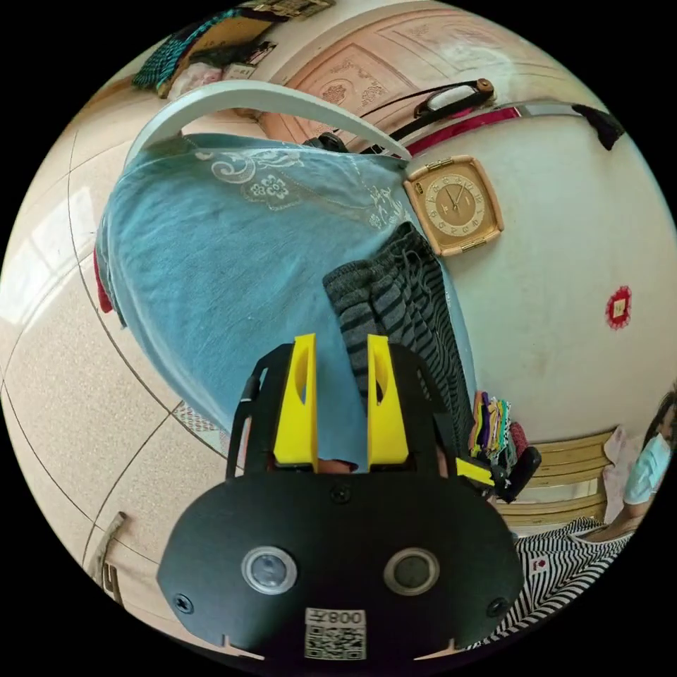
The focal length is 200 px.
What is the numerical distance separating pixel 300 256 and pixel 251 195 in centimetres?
12.6

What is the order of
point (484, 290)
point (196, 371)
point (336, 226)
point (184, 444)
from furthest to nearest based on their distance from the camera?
point (484, 290) > point (184, 444) > point (336, 226) > point (196, 371)

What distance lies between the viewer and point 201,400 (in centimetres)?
19.9

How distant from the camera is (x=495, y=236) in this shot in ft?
2.517

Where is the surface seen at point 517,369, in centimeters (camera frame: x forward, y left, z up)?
(123.2, -146.6, -20.2)

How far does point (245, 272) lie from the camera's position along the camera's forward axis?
0.727 ft

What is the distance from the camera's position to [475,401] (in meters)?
1.413

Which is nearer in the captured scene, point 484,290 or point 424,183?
point 424,183

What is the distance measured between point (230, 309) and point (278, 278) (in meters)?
0.081

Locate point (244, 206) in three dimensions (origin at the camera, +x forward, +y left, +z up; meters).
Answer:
(0.222, 0.136, 0.195)

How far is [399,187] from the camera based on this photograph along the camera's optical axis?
70.5 cm

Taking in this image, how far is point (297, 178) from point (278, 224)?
14.1cm

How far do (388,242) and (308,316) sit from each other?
0.374 metres

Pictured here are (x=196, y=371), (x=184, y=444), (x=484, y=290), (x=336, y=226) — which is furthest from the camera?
(x=484, y=290)

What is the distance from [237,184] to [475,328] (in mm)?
1559

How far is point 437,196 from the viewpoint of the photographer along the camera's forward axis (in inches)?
30.05

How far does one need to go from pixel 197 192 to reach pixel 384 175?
73.9 centimetres

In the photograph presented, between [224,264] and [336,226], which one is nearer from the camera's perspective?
[224,264]

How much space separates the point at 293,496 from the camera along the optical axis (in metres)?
0.047

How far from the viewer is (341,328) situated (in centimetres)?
30.8

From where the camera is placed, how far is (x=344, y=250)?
0.369 meters

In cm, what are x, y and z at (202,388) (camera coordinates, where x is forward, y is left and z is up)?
(19.3, 16.0, -5.1)

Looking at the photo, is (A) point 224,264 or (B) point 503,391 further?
(B) point 503,391
